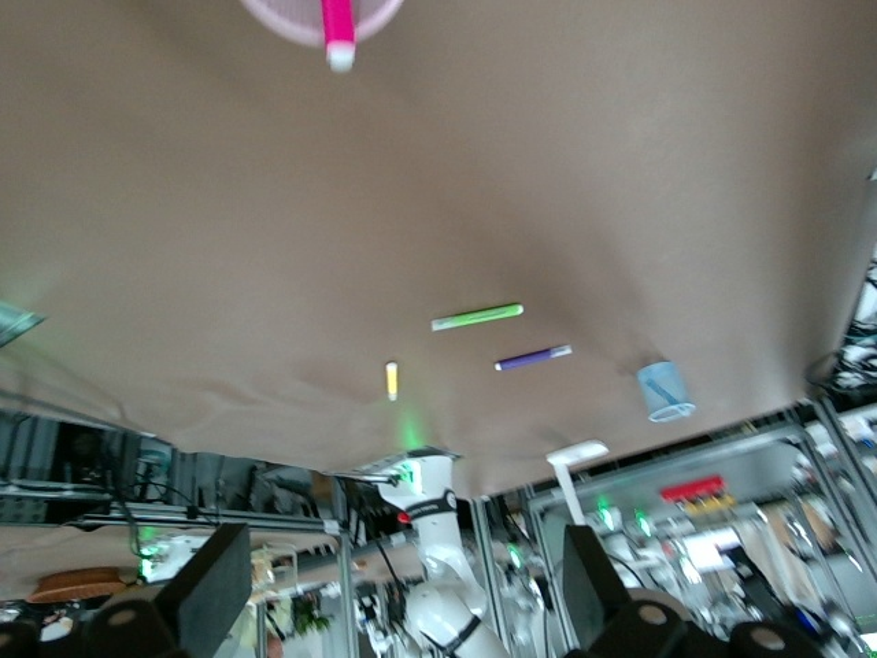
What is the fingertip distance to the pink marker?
I'd put it at 9.8 inches.
